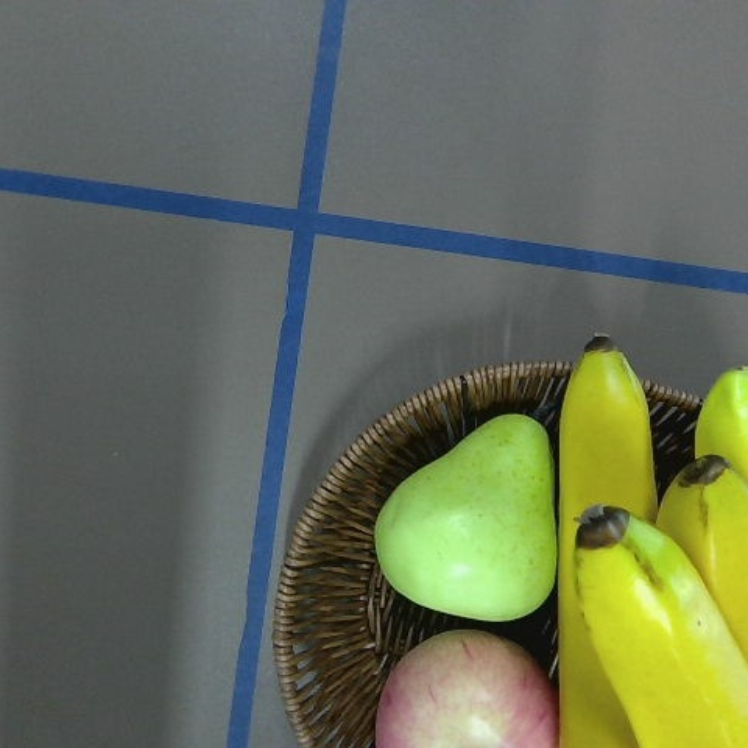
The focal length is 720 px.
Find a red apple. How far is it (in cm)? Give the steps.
Pixel: (463, 694)
Opposite edges: (385, 689), (552, 689)
Size in pixels = 552 - 385 = 167 px
Physical size ~ 6.8 cm
Distance = focal length * physical size / size in pixels = 720 * 6.8 / 167 = 29.3 cm
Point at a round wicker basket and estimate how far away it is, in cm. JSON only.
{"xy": [331, 608], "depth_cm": 33.2}
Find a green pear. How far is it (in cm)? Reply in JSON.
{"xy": [472, 515], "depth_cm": 28.0}
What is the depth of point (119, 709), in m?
0.350
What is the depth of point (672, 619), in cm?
21.6
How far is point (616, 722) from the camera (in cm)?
25.6
